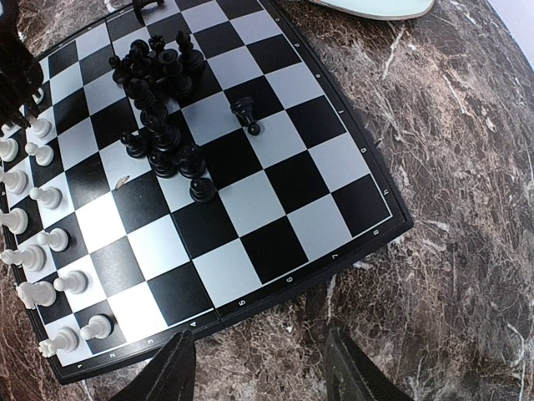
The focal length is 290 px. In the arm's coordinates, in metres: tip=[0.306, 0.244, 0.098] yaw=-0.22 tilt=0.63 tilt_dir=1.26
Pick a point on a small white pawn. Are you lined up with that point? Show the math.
Small white pawn: pixel (43, 154)
Spot straight below the gripper: (253, 310)
Gap right in the picture: about -0.152 m
Gap up in the picture: about 0.098 m
Picture right, in the arm's axes = (cos(yaw), sin(yaw)) = (cos(-0.22), sin(-0.22)) = (0.976, -0.218)
Picture up, in the arm's axes = (-sin(yaw), cos(yaw)) = (0.218, 0.976)
Move = gap right * picture right + gap up * picture up = -0.152 * (0.976, -0.218) + 0.098 * (0.218, 0.976) = (-0.127, 0.129) m
Target = tip + move = (0.306, 0.244) + (-0.127, 0.129) = (0.179, 0.373) m
Length of the move = sqrt((-0.127)^2 + 0.129^2) = 0.181 m
Lined up (within 0.02 m)? 0.181 >= 0.02, so no
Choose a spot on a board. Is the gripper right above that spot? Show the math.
Board: pixel (306, 202)
Spot straight below the gripper: (253, 310)
Gap right in the picture: about 0.034 m
Gap up in the picture: about 0.065 m
Picture right, in the arm's axes = (cos(yaw), sin(yaw)) = (cos(-0.22), sin(-0.22)) = (0.976, -0.218)
Picture up, in the arm's axes = (-sin(yaw), cos(yaw)) = (0.218, 0.976)
Move = gap right * picture right + gap up * picture up = 0.034 * (0.976, -0.218) + 0.065 * (0.218, 0.976) = (0.047, 0.056) m
Target = tip + move = (0.306, 0.244) + (0.047, 0.056) = (0.353, 0.300) m
Length of the move = sqrt(0.047^2 + 0.056^2) = 0.073 m
Lined up (within 0.02 m)? 0.073 >= 0.02, so no
